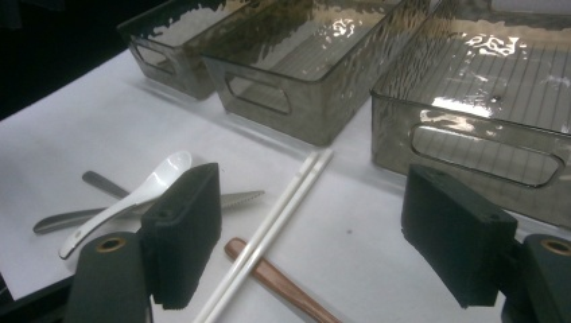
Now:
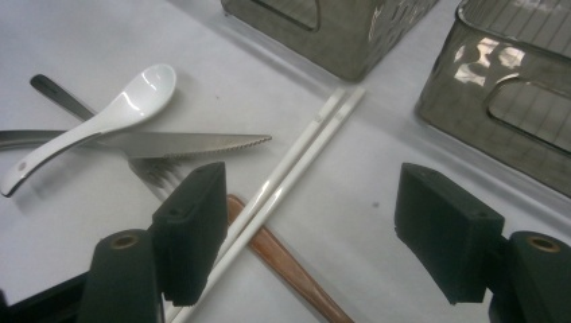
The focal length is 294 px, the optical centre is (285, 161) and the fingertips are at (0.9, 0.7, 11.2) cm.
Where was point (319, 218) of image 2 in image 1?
[306, 247]
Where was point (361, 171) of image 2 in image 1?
[336, 208]
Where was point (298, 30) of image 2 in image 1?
[279, 116]
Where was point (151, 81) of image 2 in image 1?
[174, 163]
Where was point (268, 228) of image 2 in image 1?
[266, 259]
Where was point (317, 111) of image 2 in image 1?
[297, 169]
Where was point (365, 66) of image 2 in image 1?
[329, 134]
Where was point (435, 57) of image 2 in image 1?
[370, 119]
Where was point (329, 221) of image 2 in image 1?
[314, 248]
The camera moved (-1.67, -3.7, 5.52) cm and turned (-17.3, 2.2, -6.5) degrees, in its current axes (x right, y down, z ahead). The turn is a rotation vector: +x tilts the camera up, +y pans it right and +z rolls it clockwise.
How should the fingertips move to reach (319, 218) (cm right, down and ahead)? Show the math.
Same point in image 1: (306, 247)
Lens distortion: small
Corrected for the turn = (306, 247) rotated by (17.3, -2.2, 6.5) degrees = (289, 157)
Parallax in y = 157 - 218 = -61 px
Pixels from centre = 157 - 161 = -4 px
Depth = (focal length * move down - pixels from centre * move ahead) / parallax = (294 * (-3.7) - (-4) * 5.52) / (-61) = (-1087.8 - (-22.08)) / (-61) = -1065.72 / (-61) = 17.5 cm
Right of the camera = (x - centre x) * depth / focal length = (319 - 285) * 17.5 / 294 = 2.0 cm
Down from the camera = (y - centre y) * depth / focal length = (218 - 161) * 17.5 / 294 = 3.4 cm
Offset = (right, down, depth) - fingertips = (2.0, 3.4, 17.5) - (0.9, 0.7, 11.2) = (1.1, 2.7, 6.3) cm
Between the fingers? no
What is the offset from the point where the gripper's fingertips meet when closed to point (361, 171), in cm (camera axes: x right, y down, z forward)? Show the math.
Same point in image 1: (336, 208)
Lens distortion: small
Corrected for the turn = (336, 208) rotated by (17.3, -2.2, 6.5) degrees = (324, 124)
Parallax in y = 124 - 171 = -47 px
Pixels from centre = 124 - 161 = -37 px
Depth = (focal length * move down - pixels from centre * move ahead) / parallax = (294 * (-3.7) - (-37) * 5.52) / (-47) = (-1087.8 - (-204.24)) / (-47) = -883.56 / (-47) = 18.8 cm
Right of the camera = (x - centre x) * depth / focal length = (361 - 285) * 18.8 / 294 = 4.9 cm
Down from the camera = (y - centre y) * depth / focal length = (171 - 161) * 18.8 / 294 = 0.6 cm
Offset = (right, down, depth) - fingertips = (4.9, 0.6, 18.8) - (0.9, 0.7, 11.2) = (4.0, -0.1, 7.6) cm
Between the fingers? no
